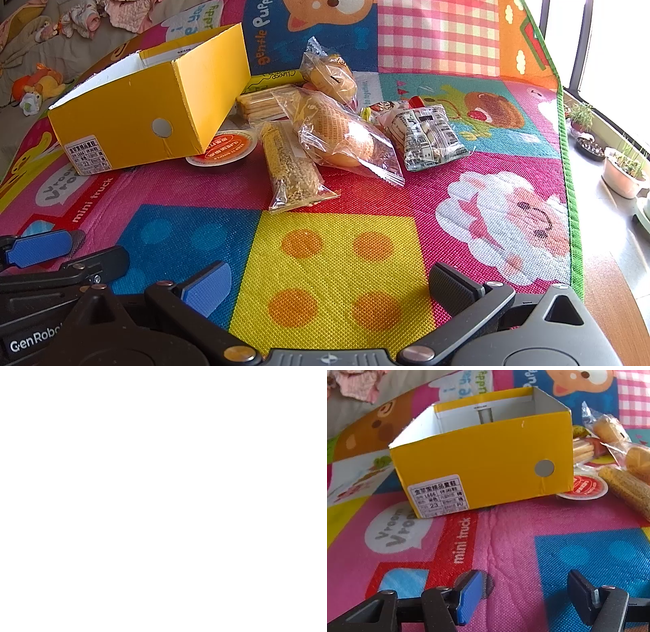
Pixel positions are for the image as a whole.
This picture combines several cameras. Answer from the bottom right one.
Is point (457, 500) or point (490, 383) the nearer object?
point (457, 500)

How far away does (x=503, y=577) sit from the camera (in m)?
0.173

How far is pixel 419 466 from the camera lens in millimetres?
210

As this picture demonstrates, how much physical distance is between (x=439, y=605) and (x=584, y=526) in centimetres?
16.2

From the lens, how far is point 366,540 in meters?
0.216

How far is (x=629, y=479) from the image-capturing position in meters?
0.233

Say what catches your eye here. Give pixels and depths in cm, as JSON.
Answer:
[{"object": "open yellow box", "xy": [485, 466], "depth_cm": 21.4}, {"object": "orange-lidded round cup", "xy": [584, 487], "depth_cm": 24.1}, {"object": "colourful play mat", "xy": [508, 537], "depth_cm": 20.9}, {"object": "bagged corn cob", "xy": [636, 494], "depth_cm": 21.7}]

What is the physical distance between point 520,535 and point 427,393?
0.383 m

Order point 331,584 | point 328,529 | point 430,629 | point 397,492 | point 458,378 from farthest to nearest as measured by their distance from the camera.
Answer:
1. point 458,378
2. point 397,492
3. point 328,529
4. point 331,584
5. point 430,629

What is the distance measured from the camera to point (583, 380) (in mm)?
414

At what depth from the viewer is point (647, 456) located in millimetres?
222

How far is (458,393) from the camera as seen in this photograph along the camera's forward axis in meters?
0.448

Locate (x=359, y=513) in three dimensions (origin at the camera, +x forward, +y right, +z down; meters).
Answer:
(0.262, -0.147, 0.012)

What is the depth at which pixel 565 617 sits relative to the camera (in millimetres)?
137

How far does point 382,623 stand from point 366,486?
0.311 m

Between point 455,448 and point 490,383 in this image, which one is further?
point 490,383

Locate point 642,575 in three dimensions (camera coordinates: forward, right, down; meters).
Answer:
(0.155, 0.112, 0.055)

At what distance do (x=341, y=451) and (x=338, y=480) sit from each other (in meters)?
0.070
